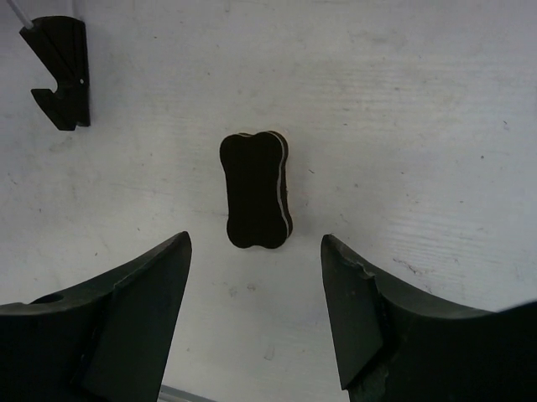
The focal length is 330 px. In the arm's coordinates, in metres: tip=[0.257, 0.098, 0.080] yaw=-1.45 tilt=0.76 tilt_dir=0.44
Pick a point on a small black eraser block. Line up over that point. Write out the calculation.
Small black eraser block: at (256, 188)
Where the gripper would land: (282, 220)
Gap right in the picture ~ -0.017 m
Gap up in the picture ~ 0.019 m
Picture right, in the arm's axes = (cos(yaw), sin(yaw)) = (cos(-1.45), sin(-1.45)) = (0.121, -0.993)
Picture up, in the arm's axes = (-sin(yaw), cos(yaw)) = (0.993, 0.121)
Move = gap right * picture right + gap up * picture up = -0.017 * (0.121, -0.993) + 0.019 * (0.993, 0.121) = (0.017, 0.019) m
Goal = tip + move = (0.257, 0.098) + (0.017, 0.019) = (0.274, 0.117) m
Length of the move = sqrt(0.017**2 + 0.019**2) = 0.025 m
Lined up already (within 0.02 m)? 0.025 >= 0.02, so no
